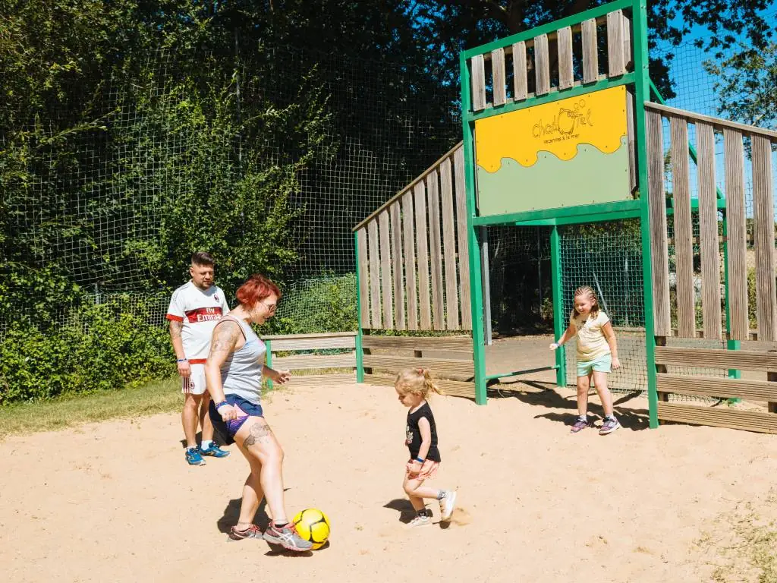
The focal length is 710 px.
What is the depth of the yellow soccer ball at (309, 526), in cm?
417.6
